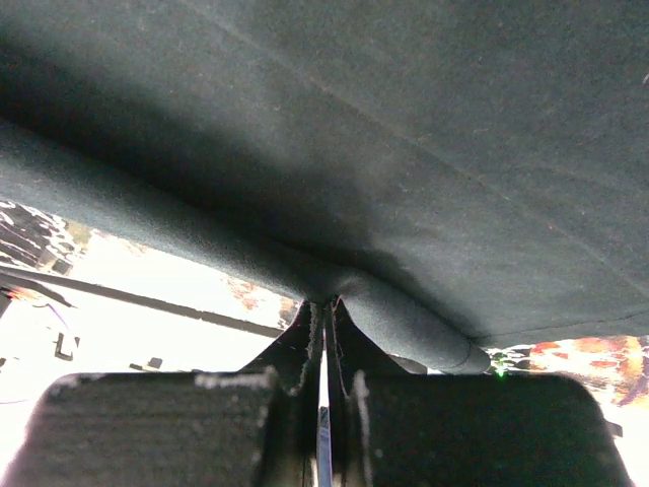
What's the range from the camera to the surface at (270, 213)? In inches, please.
The depth is 6.3 in.

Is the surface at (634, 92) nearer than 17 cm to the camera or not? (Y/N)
Y

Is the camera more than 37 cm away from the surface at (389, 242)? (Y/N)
N

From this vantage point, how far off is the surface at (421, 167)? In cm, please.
Close to 11.3 cm.

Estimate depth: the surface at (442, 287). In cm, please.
It's about 17.8 cm away.

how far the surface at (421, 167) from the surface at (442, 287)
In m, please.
Approximately 0.081 m.

